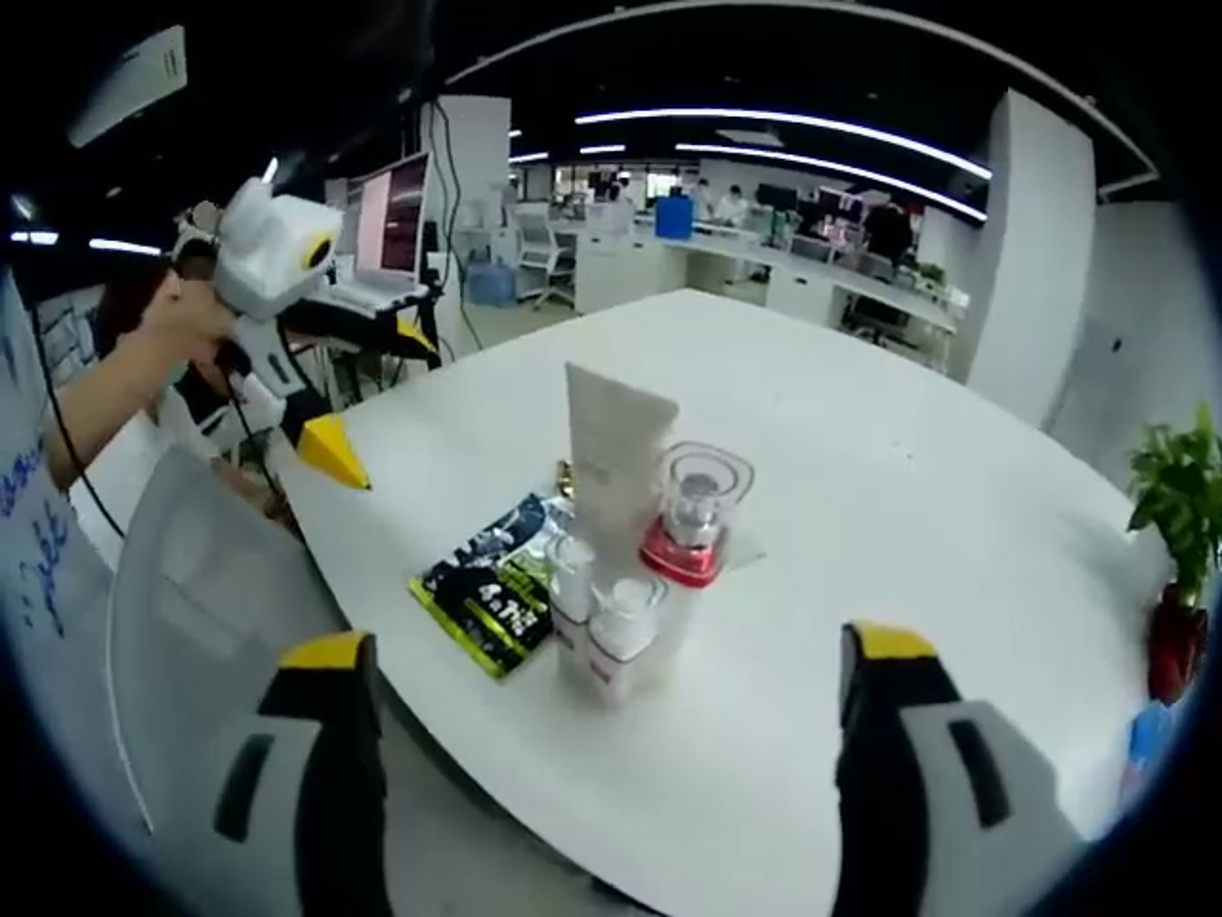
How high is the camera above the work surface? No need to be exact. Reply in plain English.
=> The lens's height over the work surface is 10 in.
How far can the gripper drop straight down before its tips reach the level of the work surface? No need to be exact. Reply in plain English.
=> To bring its tips level with the work surface, the hand must descend 5 in.
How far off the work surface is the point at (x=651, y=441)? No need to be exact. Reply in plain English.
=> The point at (x=651, y=441) is 7 in above the work surface.
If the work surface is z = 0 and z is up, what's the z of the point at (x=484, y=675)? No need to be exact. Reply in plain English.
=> The point at (x=484, y=675) is 0 in above the work surface.
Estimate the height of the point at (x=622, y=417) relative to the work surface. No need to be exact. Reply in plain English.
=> Measured up from the work surface, the point at (x=622, y=417) is at 7 in.
